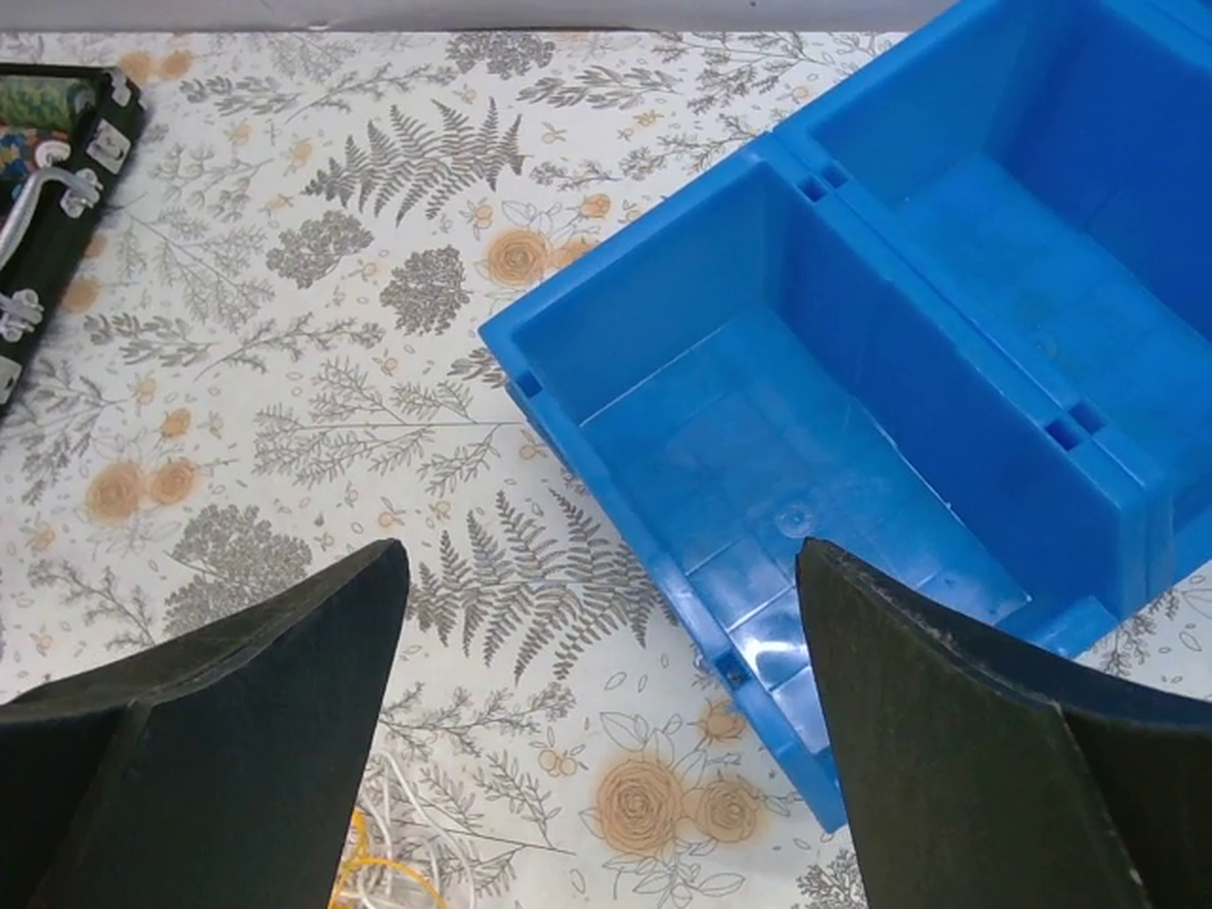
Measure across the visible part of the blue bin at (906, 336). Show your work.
Physical size ≈ 23.8 cm
Edge pixels: (799, 114), (1148, 598)
Size in the image = √((1148 - 799)² + (598 - 114)²) = 597 px
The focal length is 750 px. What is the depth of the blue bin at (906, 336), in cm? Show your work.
Distance from the camera = focal length · physical size / size in the image = 750 · 23.8 / 597 = 29.9 cm
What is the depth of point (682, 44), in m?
0.48
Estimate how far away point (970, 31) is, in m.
0.32
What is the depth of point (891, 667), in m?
0.10
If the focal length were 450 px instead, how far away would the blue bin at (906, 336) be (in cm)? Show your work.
Distance from the camera = focal length · physical size / size in the image = 450 · 23.8 / 597 = 17.9 cm
